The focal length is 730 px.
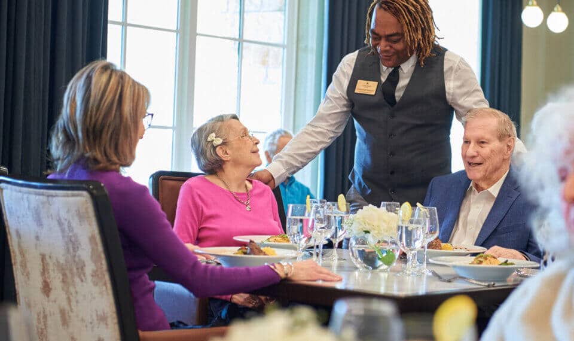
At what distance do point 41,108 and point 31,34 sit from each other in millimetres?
433

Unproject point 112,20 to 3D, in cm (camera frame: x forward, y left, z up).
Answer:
(496, 119, 102)

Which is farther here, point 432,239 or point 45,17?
point 45,17

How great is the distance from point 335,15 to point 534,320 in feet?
15.9

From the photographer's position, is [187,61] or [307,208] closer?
[307,208]

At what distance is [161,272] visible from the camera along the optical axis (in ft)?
7.10

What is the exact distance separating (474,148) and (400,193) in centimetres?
63

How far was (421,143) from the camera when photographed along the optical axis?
11.2ft

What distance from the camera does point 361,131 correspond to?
139 inches

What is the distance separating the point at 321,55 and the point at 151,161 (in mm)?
1634

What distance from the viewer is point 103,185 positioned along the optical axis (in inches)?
61.6

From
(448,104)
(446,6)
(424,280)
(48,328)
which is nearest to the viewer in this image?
(48,328)

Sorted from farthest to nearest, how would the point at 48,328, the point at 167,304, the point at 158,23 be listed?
1. the point at 158,23
2. the point at 167,304
3. the point at 48,328

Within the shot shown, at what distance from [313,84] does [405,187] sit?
2530 millimetres

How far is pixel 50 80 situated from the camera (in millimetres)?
4395

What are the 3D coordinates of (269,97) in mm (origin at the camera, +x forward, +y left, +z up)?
(5844, 142, 589)

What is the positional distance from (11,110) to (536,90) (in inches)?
210

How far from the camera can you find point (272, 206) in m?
3.11

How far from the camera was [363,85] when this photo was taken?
3459 millimetres

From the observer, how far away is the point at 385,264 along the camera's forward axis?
2.14 m

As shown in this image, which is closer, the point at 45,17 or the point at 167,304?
the point at 167,304

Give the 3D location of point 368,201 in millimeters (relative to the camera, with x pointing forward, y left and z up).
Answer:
(3473, -387, -147)

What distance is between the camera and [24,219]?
1673 mm
